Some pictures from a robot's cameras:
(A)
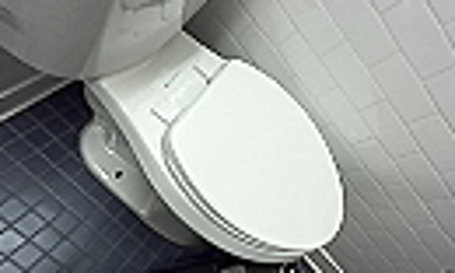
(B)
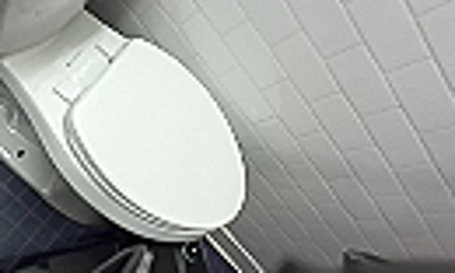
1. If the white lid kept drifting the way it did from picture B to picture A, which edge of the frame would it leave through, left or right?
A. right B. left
A
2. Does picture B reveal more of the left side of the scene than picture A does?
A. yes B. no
B
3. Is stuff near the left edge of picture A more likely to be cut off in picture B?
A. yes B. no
A
